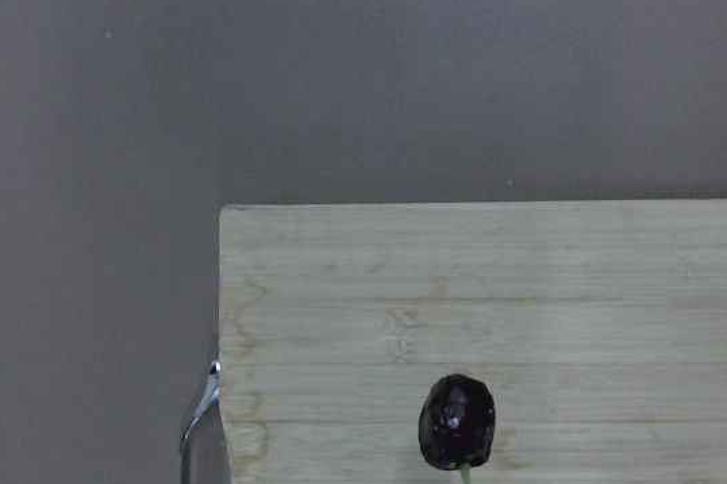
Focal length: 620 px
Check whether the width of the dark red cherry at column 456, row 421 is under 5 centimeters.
yep
